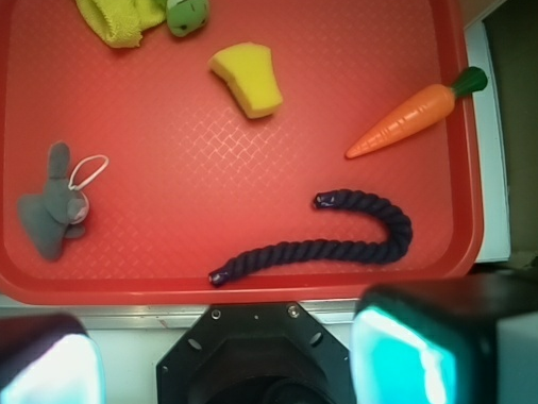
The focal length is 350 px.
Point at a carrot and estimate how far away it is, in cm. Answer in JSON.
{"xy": [406, 118], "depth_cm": 29.0}
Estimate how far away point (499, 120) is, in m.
0.31
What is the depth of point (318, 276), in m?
0.29
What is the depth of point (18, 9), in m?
0.30
